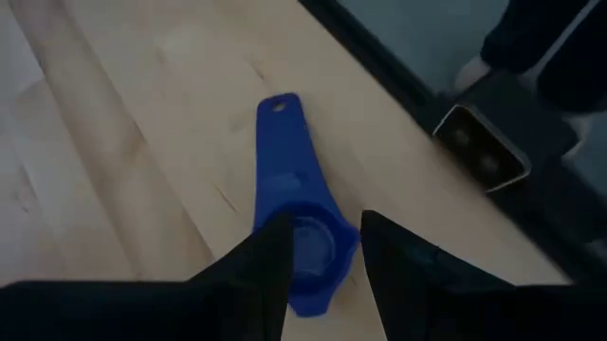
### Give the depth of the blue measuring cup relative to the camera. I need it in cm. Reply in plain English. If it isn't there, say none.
The blue measuring cup sits about 17.0 cm away.

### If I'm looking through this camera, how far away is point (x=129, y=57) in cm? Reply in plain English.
The depth is 24.2 cm.

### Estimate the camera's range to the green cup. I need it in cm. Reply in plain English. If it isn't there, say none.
none

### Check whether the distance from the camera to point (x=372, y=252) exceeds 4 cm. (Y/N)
Y

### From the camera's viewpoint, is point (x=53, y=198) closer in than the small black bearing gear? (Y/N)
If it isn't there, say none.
none

